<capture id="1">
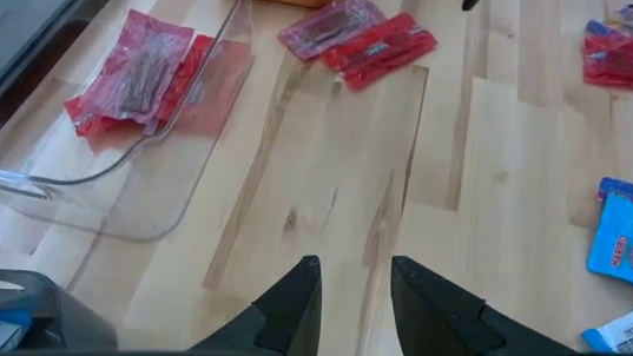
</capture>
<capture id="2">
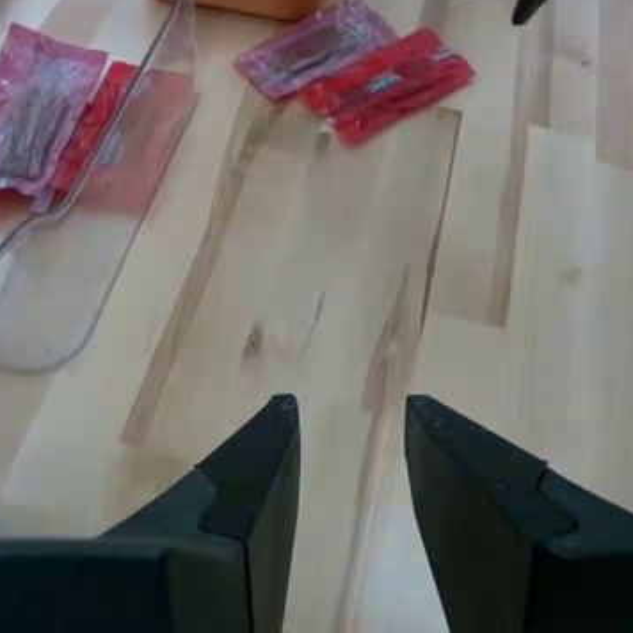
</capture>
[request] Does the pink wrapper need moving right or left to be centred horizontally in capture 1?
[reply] Right
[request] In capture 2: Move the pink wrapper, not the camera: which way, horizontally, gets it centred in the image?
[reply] Right
